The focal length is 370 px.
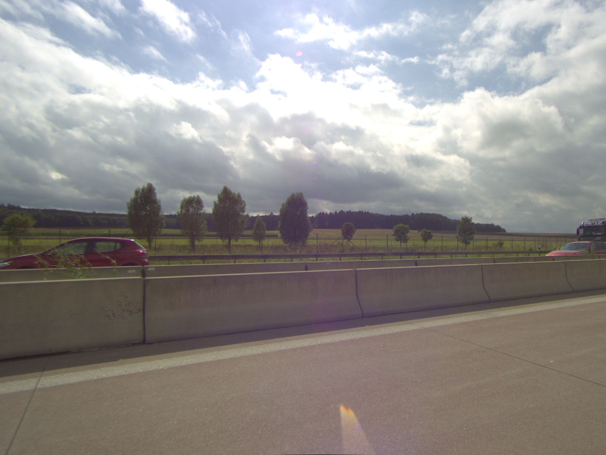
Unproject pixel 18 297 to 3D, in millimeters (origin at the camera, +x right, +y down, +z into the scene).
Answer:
(-3336, 795, 4571)

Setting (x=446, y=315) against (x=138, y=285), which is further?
(x=446, y=315)

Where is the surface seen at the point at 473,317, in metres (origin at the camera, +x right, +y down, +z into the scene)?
(3.02, 1.53, 6.44)

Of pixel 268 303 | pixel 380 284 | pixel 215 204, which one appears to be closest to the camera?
pixel 268 303

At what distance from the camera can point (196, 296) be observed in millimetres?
5458

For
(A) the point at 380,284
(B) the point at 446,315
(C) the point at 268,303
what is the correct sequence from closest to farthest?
(C) the point at 268,303 → (B) the point at 446,315 → (A) the point at 380,284

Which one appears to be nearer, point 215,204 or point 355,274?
point 355,274

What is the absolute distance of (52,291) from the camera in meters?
4.71

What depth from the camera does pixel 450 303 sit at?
24.8ft

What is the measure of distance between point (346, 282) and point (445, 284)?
2564mm

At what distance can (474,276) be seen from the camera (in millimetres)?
8219

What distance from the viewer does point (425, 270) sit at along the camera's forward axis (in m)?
7.56

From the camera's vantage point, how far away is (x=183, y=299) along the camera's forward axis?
5407 mm

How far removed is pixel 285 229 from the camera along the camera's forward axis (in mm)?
77721

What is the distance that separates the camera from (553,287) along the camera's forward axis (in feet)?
30.9

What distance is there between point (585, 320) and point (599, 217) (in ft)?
127

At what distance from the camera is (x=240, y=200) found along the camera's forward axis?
2884 inches

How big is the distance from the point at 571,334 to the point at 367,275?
3.27 m

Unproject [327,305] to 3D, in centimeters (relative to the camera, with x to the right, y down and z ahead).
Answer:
(43, 127, 634)

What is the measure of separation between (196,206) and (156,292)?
66.8 metres

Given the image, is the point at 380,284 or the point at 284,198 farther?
the point at 284,198

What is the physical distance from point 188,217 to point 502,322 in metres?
66.1

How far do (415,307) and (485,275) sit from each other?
8.12 ft
